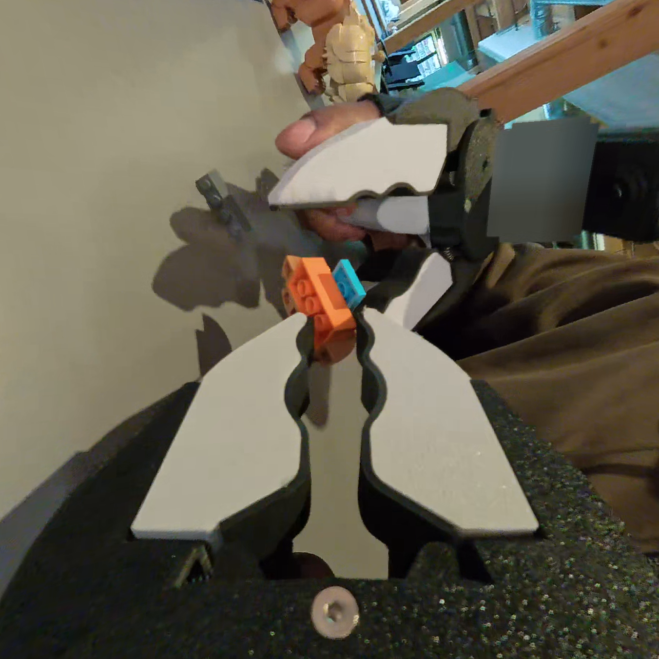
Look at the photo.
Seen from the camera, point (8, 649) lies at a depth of 4.9 centimeters.
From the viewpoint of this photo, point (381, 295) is 18.0 centimeters away.
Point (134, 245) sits 14.6 centimeters from the camera.
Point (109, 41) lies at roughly 17.2 centimeters from the camera.
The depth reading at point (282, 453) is 7.6 centimeters.
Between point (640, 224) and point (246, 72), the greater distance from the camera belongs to point (246, 72).
